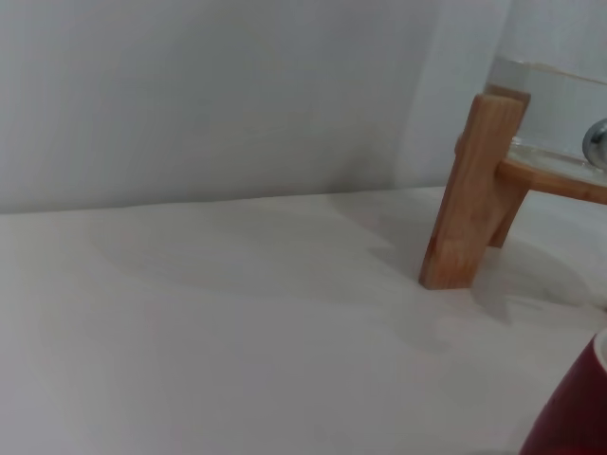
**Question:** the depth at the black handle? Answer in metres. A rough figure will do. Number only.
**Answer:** not in the image

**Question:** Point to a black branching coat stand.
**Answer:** not in the image

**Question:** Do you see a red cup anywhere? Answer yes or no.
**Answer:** yes

